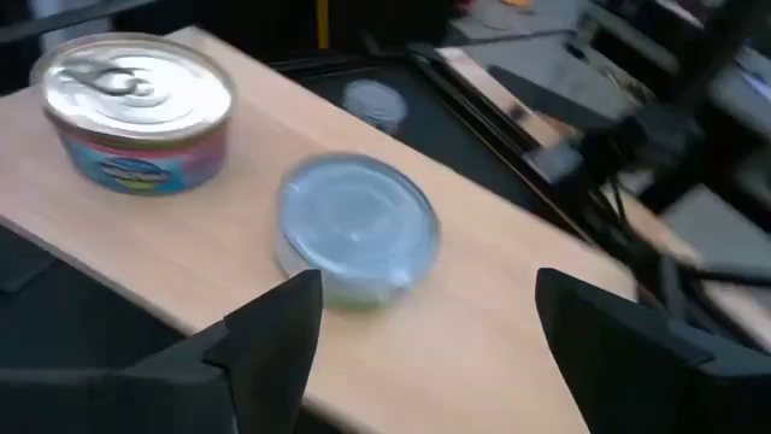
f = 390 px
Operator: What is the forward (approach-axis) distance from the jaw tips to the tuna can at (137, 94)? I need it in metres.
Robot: 0.105 metres
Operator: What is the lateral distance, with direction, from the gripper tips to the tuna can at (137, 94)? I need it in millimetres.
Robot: 135 millimetres left
